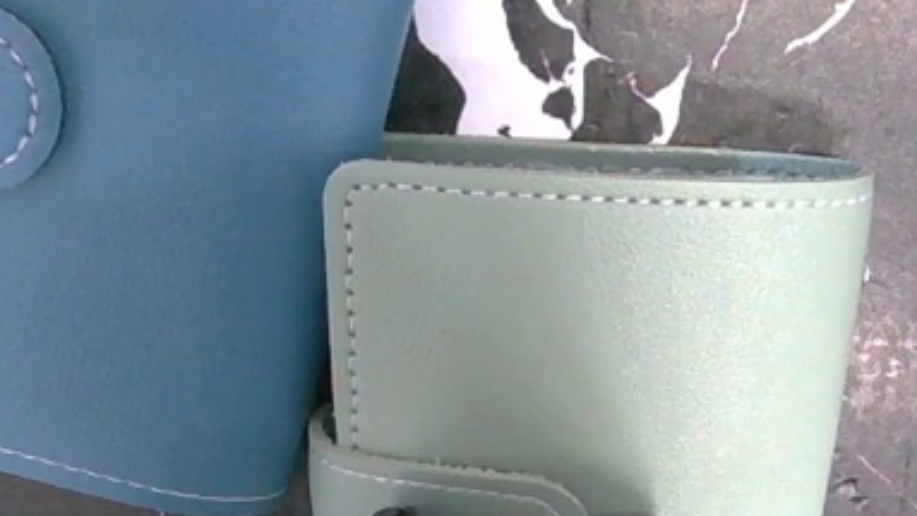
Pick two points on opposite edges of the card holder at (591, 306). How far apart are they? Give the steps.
Real size ≈ 7.5 cm
Edge pixels: (309, 454), (826, 491)
Apparent size = √((826 - 309)² + (491 - 454)²) = 518 px
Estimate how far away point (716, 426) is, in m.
0.141
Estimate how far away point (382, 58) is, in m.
0.132
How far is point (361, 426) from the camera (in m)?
0.145
